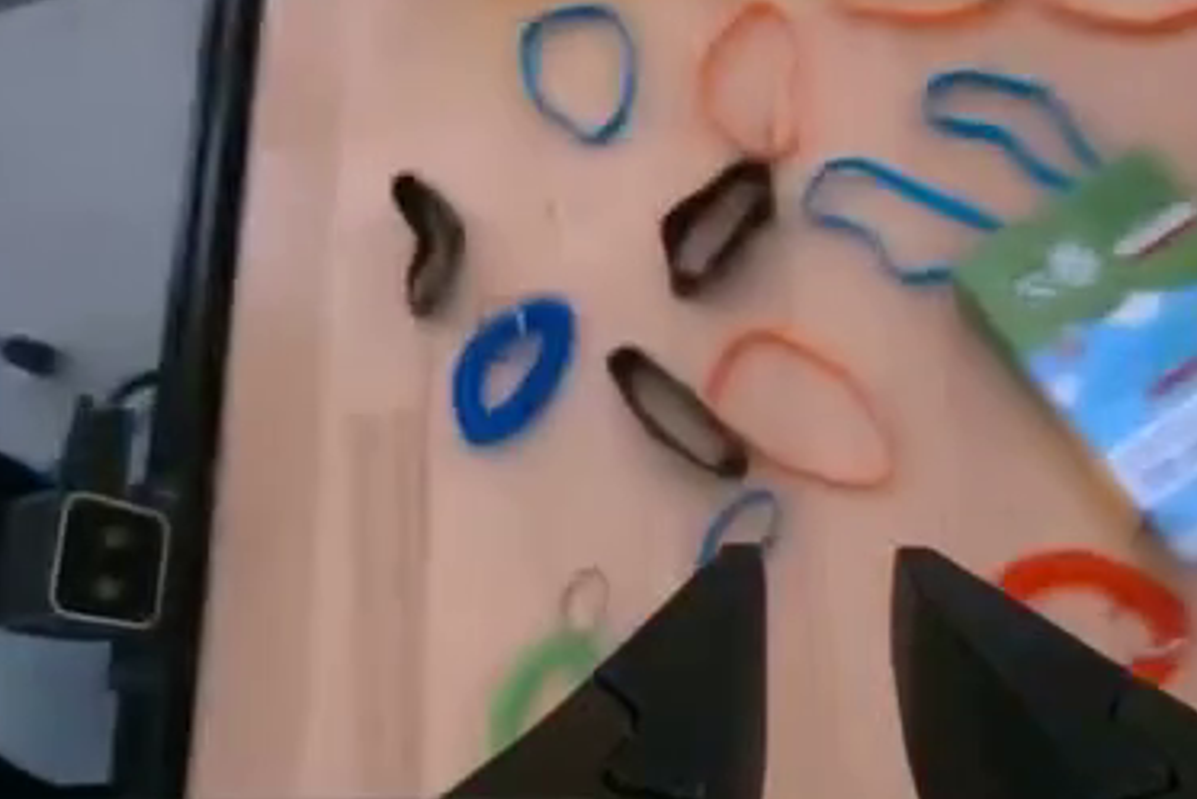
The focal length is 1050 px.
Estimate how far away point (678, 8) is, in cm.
41.9
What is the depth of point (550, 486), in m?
0.366
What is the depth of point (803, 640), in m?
0.328
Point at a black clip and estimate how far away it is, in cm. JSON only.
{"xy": [742, 178], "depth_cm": 37.7}
